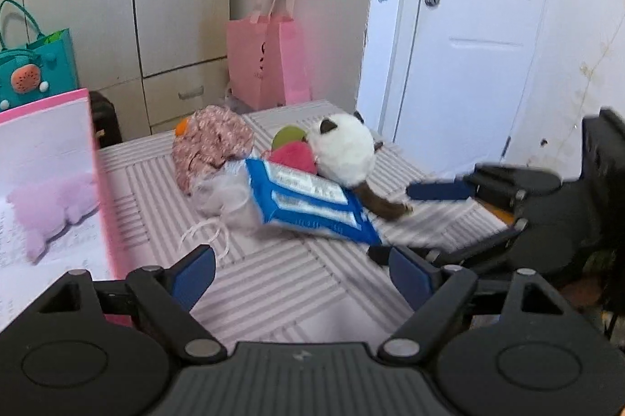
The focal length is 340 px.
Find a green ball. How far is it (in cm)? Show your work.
Location: (291, 133)
Endpoints: (272, 141), (303, 129)
Size in the image = √((303 - 272)² + (141 - 129)²) = 33 px
True size ≈ 3.9 cm
Depth = focal length · true size / size in the image = 340 · 3.9 / 33 = 40.2 cm
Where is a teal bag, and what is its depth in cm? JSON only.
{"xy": [31, 72], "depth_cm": 59.6}
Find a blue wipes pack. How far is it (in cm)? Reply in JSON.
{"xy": [291, 199], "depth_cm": 28.7}
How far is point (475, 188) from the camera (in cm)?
24.6
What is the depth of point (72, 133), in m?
0.319
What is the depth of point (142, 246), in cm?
28.7
